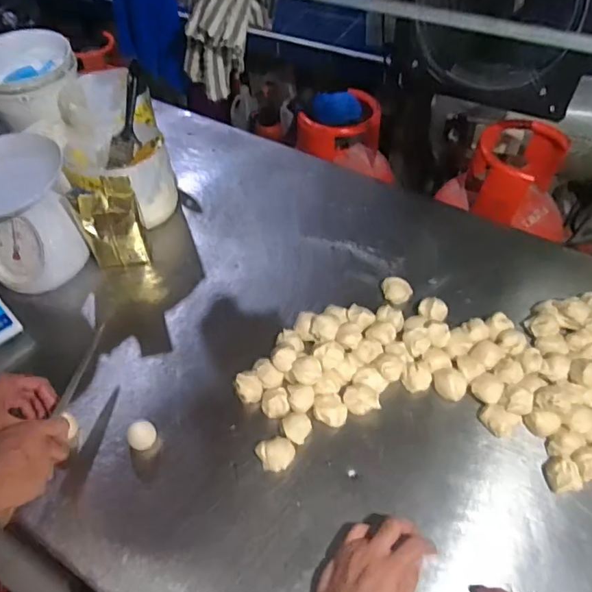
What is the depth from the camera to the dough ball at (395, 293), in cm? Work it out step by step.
Edges: (381, 291), (413, 292)
Actual span across the line of sight ~ 5.4 cm
Span in pixels = sqrt((413 - 381)**2 + (292 - 291)**2) = 32 px
Focal length ~ 500 px
Depth = focal length * actual span / span in pixels = 500 * 5.4 / 32 = 84.4 cm
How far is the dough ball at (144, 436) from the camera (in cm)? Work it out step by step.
Edges: (142, 419), (142, 452)
Actual span across the line of sight ~ 4.7 cm
Span in pixels = 452 - 419 = 33 px
Depth = focal length * actual span / span in pixels = 500 * 4.7 / 33 = 71.2 cm
